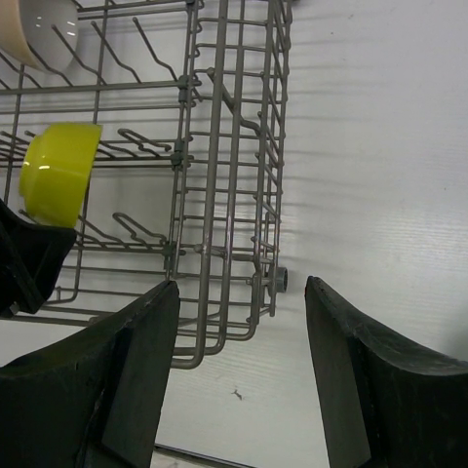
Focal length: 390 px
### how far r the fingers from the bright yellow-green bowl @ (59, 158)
Approximately 25.6 cm.

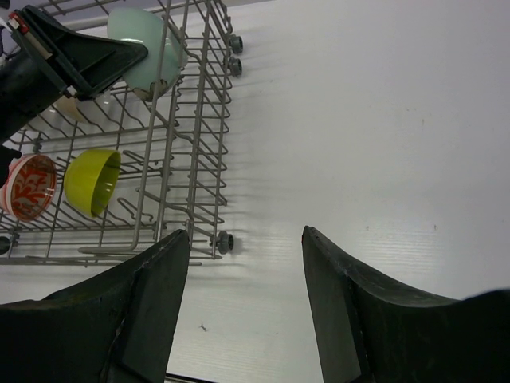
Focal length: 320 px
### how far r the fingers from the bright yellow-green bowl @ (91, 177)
Approximately 37.8 cm.

